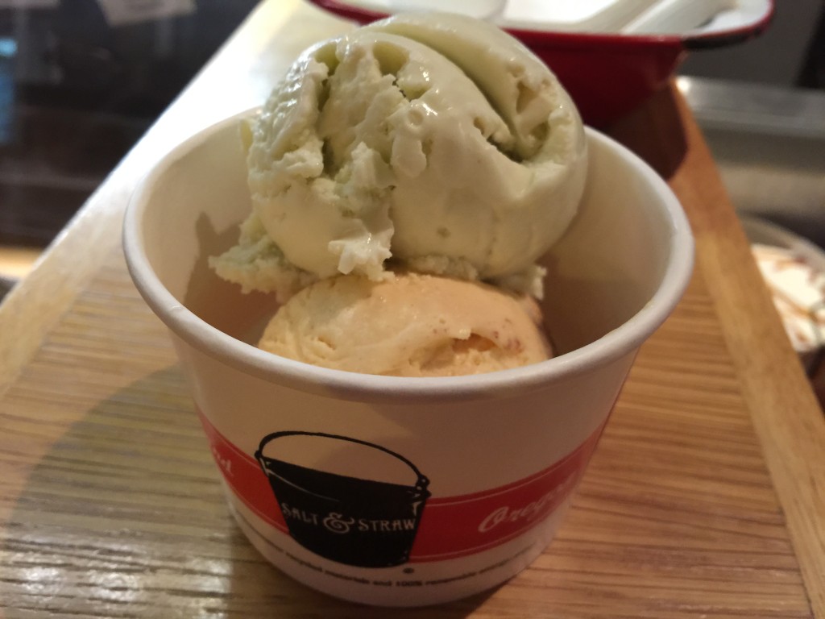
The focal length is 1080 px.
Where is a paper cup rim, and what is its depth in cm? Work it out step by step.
Location: (395, 384)
Edges: (143, 297), (663, 317)
Size in the image = √((663 - 143)² + (317 - 297)²) = 520 px
Physical size ≈ 8.3 cm
Depth = focal length · physical size / size in the image = 1080 · 8.3 / 520 = 17.2 cm
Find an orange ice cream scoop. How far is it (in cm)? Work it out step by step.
Location: (407, 327)
Edges: (268, 324), (541, 330)
Size in the image = √((541 - 268)² + (330 - 324)²) = 273 px
Physical size ≈ 5.0 cm
Depth = focal length · physical size / size in the image = 1080 · 5.0 / 273 = 19.8 cm
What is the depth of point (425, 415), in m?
0.17
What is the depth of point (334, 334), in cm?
19.5
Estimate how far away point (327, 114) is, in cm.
20.4
